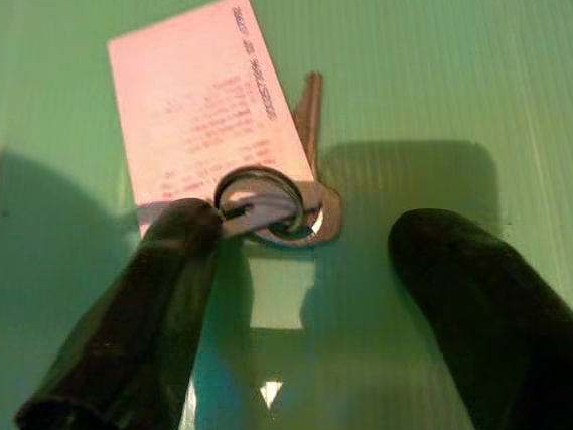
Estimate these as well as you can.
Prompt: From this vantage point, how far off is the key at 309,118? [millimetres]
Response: About 116 millimetres from the camera.

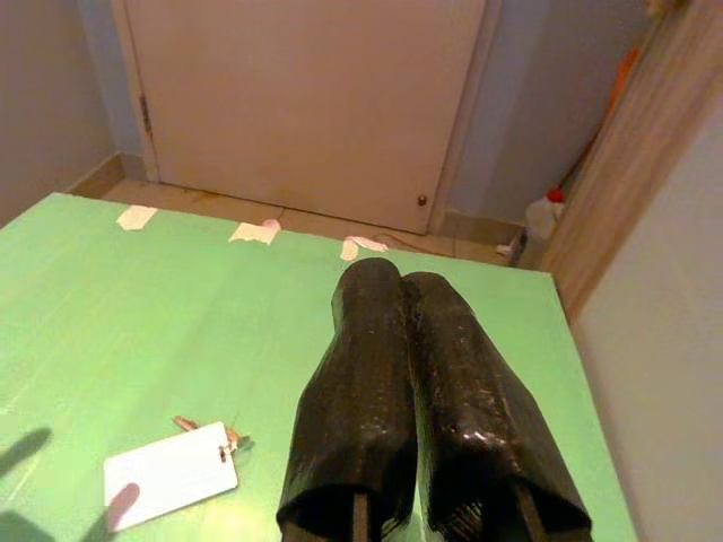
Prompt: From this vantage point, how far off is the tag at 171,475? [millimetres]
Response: About 297 millimetres from the camera.

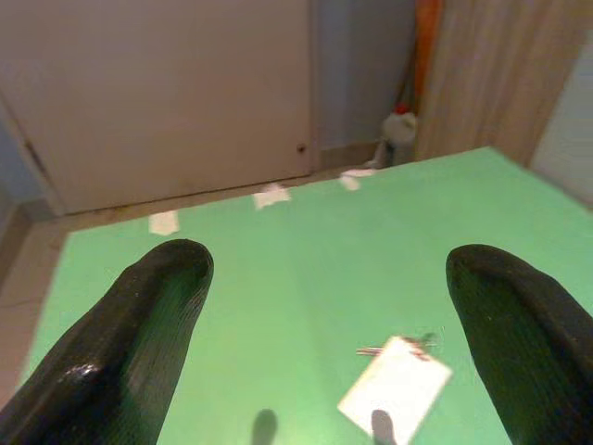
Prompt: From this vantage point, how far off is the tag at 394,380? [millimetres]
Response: About 295 millimetres from the camera.

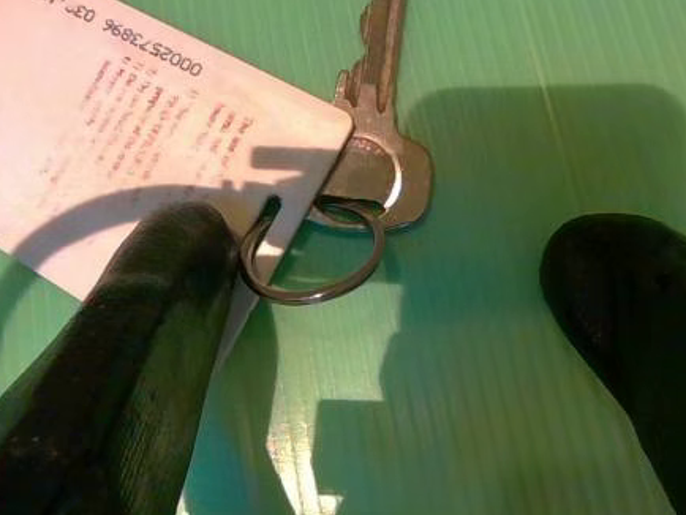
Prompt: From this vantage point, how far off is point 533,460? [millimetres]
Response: About 102 millimetres from the camera.

